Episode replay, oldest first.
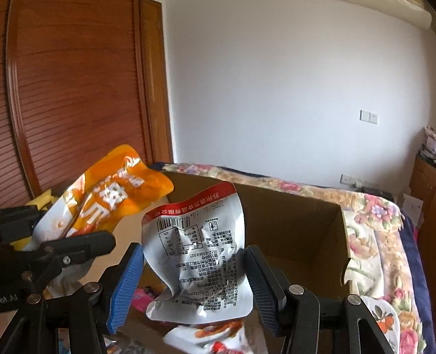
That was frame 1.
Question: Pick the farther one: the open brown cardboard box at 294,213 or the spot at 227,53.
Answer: The spot at 227,53.

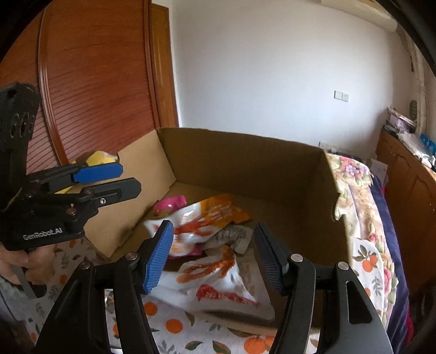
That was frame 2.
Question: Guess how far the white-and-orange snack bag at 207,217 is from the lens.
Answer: 9.6 inches.

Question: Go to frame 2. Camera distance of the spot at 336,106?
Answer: 49.1 inches.

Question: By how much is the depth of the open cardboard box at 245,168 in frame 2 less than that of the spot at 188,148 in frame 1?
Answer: 77.4 inches.

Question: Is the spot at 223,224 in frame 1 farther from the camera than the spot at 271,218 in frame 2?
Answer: No.

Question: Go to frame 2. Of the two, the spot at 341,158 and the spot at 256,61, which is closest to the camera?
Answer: The spot at 341,158.

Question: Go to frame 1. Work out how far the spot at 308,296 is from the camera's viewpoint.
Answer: 2.6 inches.

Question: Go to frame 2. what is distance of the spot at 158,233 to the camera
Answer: 3.8 inches.

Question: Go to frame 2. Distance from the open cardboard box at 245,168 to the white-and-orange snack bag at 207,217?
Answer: 4.1 inches.

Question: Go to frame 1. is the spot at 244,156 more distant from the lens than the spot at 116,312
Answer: Yes.

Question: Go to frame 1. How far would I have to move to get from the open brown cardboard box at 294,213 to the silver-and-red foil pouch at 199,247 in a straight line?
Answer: 8.5 inches.

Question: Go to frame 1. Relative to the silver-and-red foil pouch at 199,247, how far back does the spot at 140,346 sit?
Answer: 2.8 inches.

